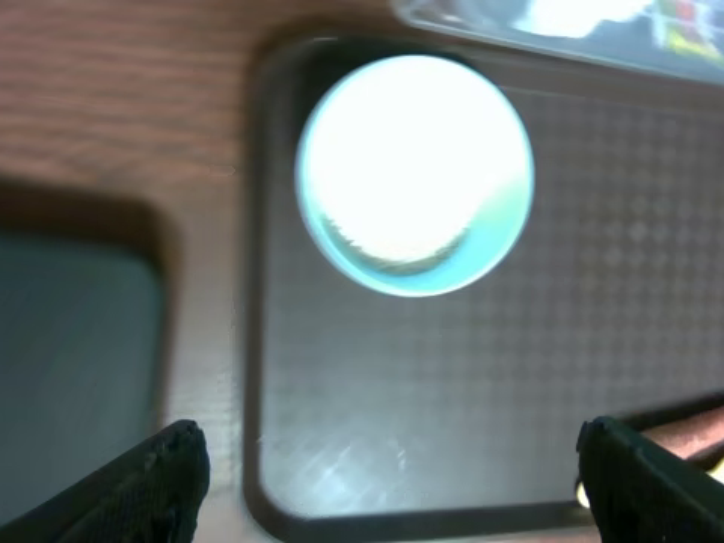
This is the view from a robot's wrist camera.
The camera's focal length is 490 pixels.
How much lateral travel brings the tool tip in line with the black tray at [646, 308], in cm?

17.7 to the right

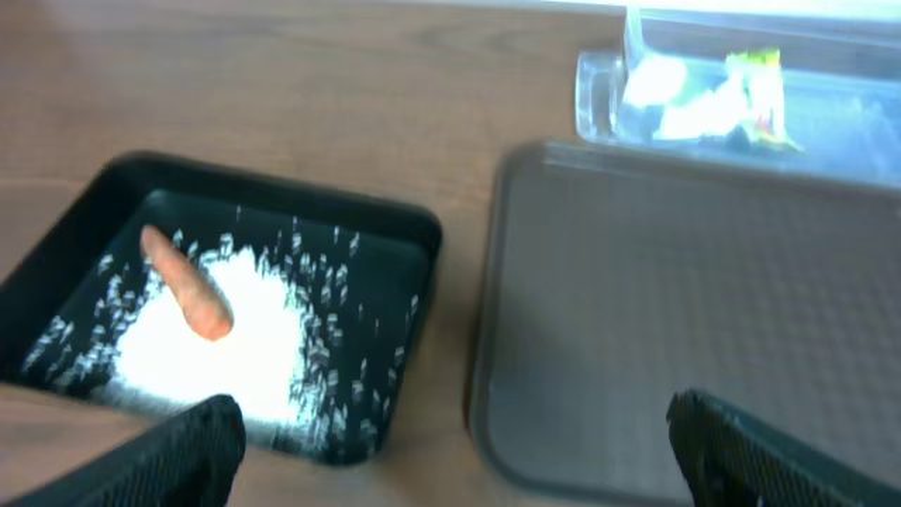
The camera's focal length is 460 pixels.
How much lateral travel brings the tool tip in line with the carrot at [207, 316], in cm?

16.3 to the left

